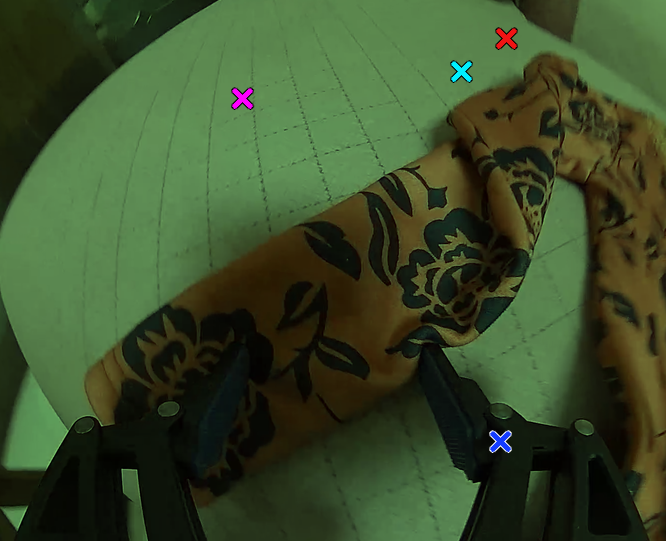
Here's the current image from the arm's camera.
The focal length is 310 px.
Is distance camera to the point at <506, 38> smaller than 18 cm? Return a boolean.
False

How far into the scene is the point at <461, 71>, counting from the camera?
24.9 cm.

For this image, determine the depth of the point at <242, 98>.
26.1 cm.

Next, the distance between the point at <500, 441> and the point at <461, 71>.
32.1 cm.

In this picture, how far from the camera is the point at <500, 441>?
6.5 cm.

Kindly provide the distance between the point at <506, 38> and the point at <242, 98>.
36.3 cm.

